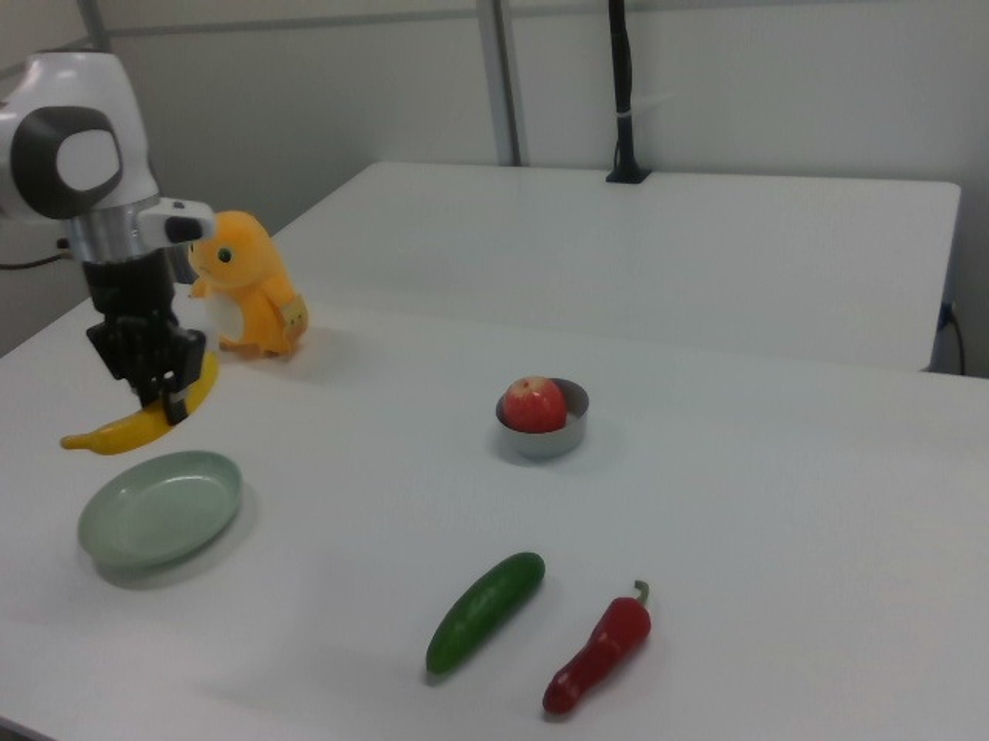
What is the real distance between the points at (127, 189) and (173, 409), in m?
0.23
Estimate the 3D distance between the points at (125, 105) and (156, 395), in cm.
29.7
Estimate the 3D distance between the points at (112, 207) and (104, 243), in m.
0.03
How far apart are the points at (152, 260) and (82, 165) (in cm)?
13.9
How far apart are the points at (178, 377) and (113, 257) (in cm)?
13.1
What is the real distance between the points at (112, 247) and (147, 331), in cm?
9.4
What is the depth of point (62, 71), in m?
0.78
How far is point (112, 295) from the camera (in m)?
0.87
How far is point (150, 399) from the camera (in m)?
0.96
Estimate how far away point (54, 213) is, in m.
0.76
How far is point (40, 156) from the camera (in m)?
0.73
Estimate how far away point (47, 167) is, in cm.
73.1
